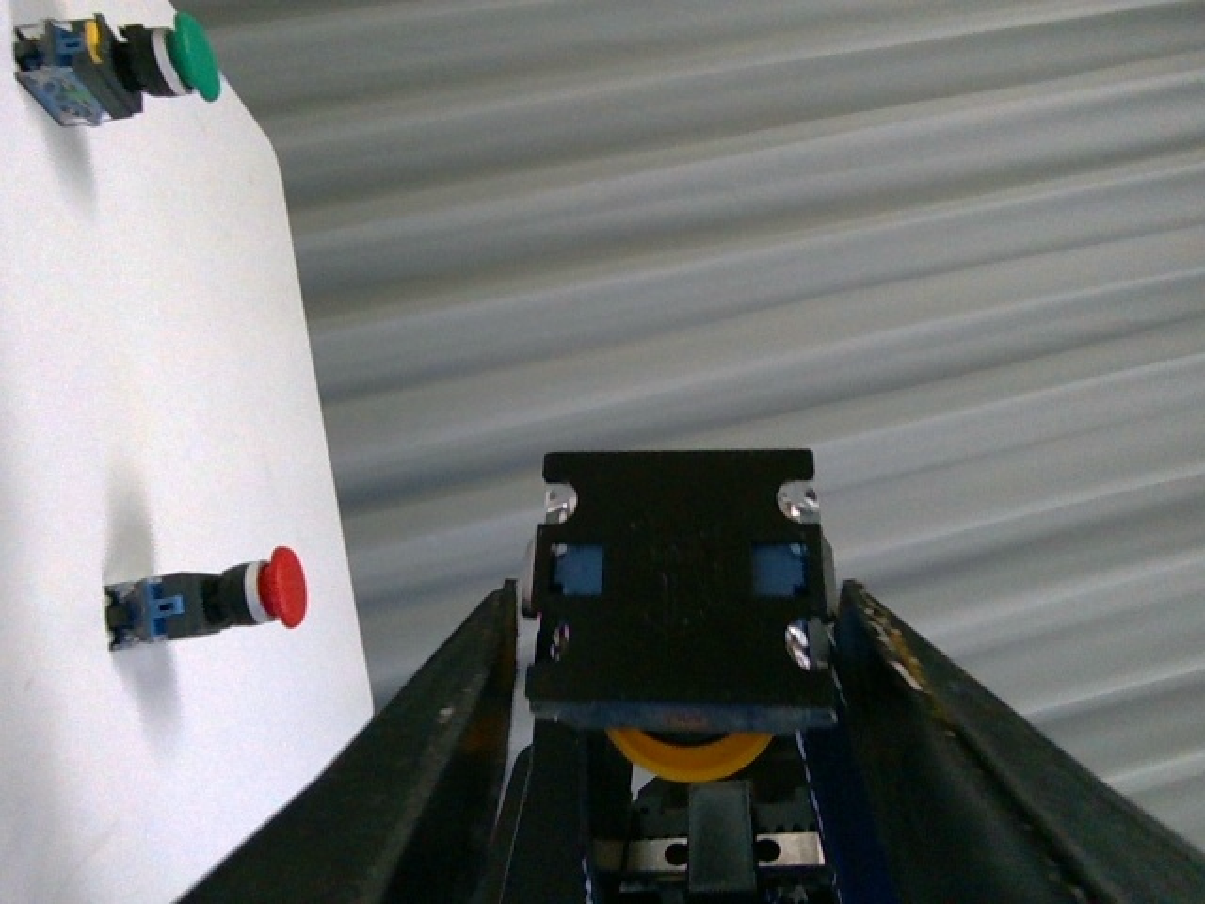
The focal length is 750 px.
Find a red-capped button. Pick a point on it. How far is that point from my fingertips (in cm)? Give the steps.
Where the fingertips would meet: pixel (667, 621), depth ≈ 10.2 cm
Red-capped button: pixel (283, 579), depth ≈ 34.1 cm
Forward = object depth - fingertip depth = 34.1 - 10.2 = 23.9 cm
Right of the fingertips ≈ -15.4 cm
Down from the fingertips ≈ 3.2 cm
Straight-line distance = √(forward² + right² + down²) = √(23.9² + (-15.4)² + 3.2²) = 28.6 cm
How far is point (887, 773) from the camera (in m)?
0.083
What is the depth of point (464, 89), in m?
0.920
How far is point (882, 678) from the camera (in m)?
0.083
